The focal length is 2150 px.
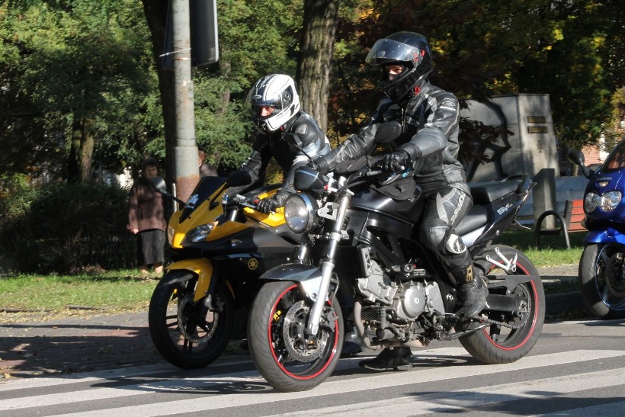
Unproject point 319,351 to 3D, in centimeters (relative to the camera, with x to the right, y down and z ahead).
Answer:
(4, 86, 1288)

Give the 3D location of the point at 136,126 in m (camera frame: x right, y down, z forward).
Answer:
(-6.53, -3.06, 79.74)

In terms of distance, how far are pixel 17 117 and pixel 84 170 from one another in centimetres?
725

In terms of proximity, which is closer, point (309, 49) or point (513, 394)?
point (513, 394)

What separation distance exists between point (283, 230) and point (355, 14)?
195 feet

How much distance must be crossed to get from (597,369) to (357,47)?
2748cm

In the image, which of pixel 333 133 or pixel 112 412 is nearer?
pixel 112 412

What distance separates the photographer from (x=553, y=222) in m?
48.9

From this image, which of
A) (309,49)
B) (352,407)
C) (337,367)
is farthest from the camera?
(309,49)

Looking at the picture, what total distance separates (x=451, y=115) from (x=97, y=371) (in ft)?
13.0

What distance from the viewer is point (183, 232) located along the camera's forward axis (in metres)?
15.1

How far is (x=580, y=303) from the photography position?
21708 mm

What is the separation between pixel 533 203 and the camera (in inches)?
1958

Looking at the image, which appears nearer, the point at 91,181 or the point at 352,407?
the point at 352,407

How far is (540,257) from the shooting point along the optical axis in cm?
3043

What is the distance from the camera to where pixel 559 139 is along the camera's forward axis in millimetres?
78573

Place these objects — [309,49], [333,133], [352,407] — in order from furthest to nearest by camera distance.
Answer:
[333,133] > [309,49] > [352,407]

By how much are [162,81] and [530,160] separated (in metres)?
26.0

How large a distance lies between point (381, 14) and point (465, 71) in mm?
2061

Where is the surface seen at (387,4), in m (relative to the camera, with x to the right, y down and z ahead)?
(1.44, -3.92, 41.22)

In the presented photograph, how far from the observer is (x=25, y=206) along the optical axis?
35.6 metres

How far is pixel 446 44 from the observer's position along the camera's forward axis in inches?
1895

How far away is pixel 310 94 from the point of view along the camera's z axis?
87.3 ft
